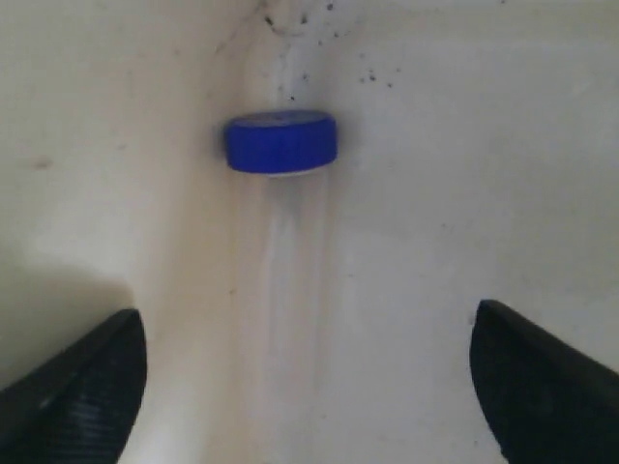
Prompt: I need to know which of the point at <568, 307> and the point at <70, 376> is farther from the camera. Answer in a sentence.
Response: Of the point at <568, 307> and the point at <70, 376>, the camera is farther from the point at <568, 307>.

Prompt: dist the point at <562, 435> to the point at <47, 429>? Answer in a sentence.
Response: The actual distance between the point at <562, 435> and the point at <47, 429> is close to 76 mm.

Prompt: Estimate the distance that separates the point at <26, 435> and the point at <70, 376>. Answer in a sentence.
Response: A straight line from the point at <26, 435> to the point at <70, 376> would be 17 mm long.

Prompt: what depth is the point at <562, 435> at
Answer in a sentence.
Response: The distance from the camera to the point at <562, 435> is 72 mm.

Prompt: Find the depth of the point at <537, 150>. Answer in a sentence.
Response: The depth at the point at <537, 150> is 129 mm.

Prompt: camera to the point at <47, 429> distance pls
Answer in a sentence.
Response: The z-distance from the camera to the point at <47, 429> is 70 mm.

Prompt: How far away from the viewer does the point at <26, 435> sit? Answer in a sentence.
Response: Measured from the camera, the point at <26, 435> is 66 mm away.

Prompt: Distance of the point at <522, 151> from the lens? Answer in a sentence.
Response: The camera is separated from the point at <522, 151> by 130 mm.

